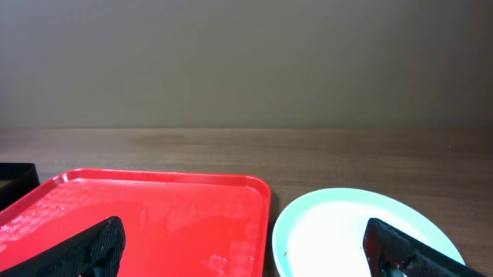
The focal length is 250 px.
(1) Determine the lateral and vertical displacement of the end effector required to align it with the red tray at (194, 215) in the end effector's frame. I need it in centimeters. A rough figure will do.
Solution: 7 left / 18 down
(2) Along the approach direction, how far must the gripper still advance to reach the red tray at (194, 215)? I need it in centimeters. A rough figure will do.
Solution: 21
